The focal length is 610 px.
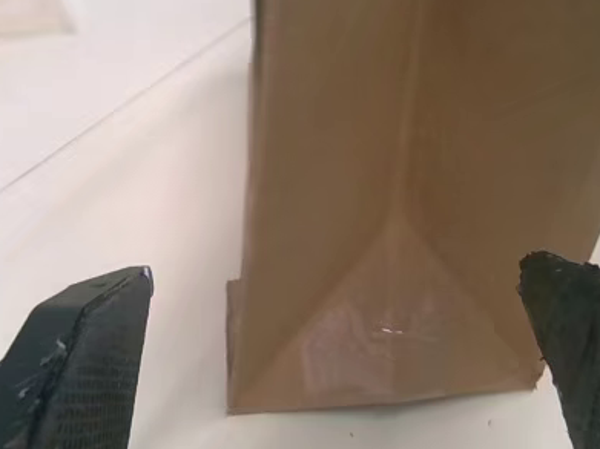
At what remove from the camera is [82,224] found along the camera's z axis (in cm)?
24.7

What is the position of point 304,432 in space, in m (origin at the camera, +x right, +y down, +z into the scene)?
(0.001, 0.064, 0.183)

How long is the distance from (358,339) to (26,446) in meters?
0.150

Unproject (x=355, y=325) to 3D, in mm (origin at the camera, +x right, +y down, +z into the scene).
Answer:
(19, 34, 204)

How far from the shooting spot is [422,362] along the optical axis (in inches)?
7.71

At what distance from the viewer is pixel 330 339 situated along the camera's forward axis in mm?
199

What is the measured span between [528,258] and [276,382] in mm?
107

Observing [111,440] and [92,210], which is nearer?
[111,440]

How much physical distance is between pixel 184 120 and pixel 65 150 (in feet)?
0.189

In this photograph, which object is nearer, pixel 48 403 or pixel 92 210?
pixel 48 403

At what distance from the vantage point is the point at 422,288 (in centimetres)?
21.4

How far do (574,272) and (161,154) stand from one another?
0.221 meters

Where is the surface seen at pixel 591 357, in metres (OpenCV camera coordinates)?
(0.039, 0.018, 0.080)

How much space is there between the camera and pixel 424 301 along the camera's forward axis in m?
0.211

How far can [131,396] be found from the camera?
3.56 inches

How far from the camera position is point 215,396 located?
19.1 centimetres

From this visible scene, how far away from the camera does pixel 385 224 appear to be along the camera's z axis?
22.3 cm

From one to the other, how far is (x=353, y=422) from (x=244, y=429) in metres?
0.034

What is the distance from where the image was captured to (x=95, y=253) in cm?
23.7

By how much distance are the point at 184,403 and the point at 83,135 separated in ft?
0.504
